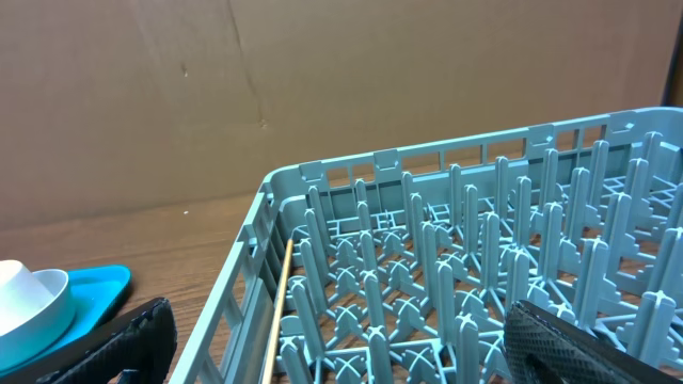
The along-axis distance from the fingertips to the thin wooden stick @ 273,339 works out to 14.3 centimetres.
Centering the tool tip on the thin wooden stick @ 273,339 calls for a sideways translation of 5.6 centimetres left.
